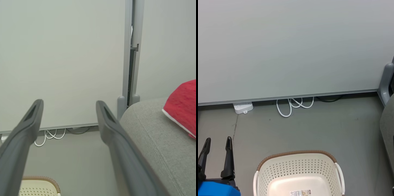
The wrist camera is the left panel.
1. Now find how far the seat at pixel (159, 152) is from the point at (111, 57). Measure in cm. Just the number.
46.9
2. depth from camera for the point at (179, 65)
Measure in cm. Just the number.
73.3
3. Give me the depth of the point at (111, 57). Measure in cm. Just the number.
65.2
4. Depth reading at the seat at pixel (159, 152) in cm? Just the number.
30.2
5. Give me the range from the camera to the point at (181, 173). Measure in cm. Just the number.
25.3
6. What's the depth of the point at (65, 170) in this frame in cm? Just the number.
61.2
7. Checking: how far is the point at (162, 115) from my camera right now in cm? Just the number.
39.4
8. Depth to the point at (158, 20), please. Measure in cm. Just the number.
61.9
